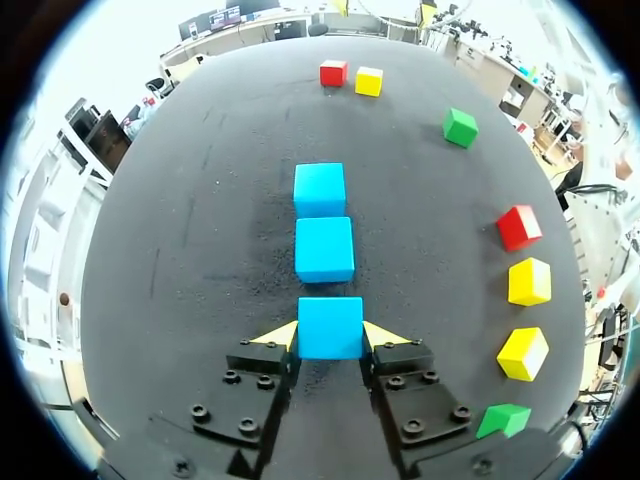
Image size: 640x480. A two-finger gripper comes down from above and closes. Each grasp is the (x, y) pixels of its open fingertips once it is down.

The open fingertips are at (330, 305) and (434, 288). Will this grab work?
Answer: No

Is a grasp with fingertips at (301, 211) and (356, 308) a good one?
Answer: Yes

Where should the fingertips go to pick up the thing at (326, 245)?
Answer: [[284, 258], [366, 256]]

